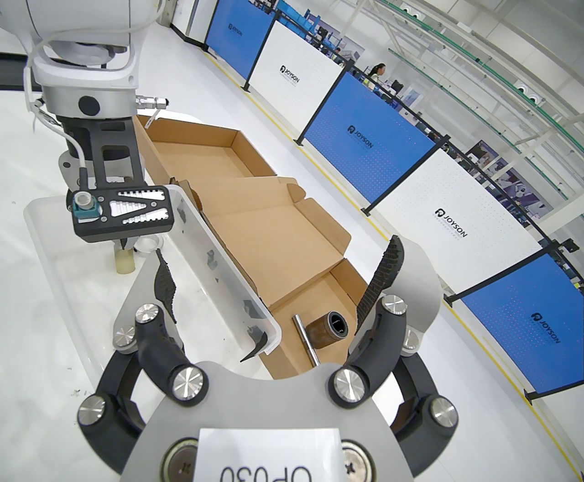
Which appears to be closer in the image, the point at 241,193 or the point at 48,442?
the point at 48,442

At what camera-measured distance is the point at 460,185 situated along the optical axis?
85.24 inches

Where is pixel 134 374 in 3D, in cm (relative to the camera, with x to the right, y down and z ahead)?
(-5.1, 5.1, 8.0)

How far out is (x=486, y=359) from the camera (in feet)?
6.587

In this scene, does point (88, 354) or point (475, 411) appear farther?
point (475, 411)

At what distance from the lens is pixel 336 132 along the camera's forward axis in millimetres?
2778

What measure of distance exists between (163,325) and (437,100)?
5.244 meters

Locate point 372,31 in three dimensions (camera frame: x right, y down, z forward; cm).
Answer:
(178.3, -372.3, 381.8)

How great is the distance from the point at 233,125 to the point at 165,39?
7.489ft

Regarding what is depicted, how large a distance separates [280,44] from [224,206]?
359.9cm

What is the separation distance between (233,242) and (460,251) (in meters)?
2.782

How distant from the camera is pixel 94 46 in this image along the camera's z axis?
6.41 inches

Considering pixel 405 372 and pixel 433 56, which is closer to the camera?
pixel 405 372

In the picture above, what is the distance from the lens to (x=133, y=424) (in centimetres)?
6.5

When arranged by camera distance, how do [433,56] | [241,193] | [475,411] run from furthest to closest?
[433,56]
[475,411]
[241,193]

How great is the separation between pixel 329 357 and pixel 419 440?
0.419m

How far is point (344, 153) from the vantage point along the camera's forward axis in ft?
9.133

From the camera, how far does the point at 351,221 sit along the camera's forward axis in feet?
7.845

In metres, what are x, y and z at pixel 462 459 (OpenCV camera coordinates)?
(1.147, 1.369, 1.183)

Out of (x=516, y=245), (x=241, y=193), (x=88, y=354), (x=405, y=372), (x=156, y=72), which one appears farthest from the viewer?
(x=156, y=72)

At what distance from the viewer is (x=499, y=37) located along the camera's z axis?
10.594 ft

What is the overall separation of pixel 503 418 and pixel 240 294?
8.986 ft

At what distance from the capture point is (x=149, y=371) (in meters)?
0.067
